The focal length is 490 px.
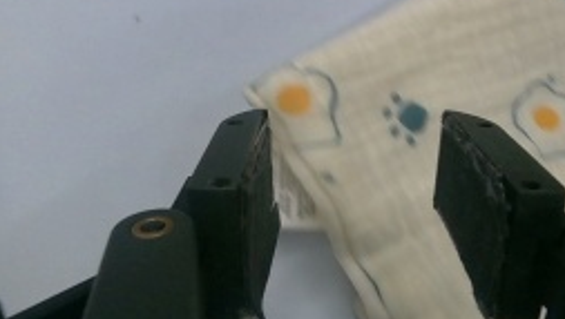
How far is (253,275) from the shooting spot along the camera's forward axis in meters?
0.09

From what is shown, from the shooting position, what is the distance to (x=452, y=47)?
173mm

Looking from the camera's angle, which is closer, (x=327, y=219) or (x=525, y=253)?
(x=525, y=253)

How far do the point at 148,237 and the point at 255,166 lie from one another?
2.6cm

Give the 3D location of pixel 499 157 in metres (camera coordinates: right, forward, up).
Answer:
(0.040, 0.085, 0.000)

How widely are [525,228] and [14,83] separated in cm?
17.8

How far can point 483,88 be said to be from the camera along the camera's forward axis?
0.565 ft

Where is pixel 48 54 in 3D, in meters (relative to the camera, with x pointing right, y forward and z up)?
(-0.087, 0.188, 0.039)

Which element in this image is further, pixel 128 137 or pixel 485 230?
pixel 128 137

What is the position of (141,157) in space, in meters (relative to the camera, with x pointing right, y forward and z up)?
(-0.048, 0.170, 0.001)

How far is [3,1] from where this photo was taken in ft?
0.65

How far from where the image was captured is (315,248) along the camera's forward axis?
156 mm

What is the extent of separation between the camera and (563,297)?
0.07m

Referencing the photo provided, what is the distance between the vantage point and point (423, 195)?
15.8cm

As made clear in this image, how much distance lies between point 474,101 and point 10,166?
16.2cm

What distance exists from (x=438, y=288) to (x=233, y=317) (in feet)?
0.29

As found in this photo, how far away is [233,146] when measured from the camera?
0.312ft

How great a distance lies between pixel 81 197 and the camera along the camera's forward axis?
16.5cm

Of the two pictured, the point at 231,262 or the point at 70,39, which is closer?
the point at 231,262

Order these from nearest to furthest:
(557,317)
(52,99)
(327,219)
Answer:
(557,317) < (327,219) < (52,99)

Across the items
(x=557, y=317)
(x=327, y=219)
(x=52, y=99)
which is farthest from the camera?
(x=52, y=99)

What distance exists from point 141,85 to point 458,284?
13.0 cm

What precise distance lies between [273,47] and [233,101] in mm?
28
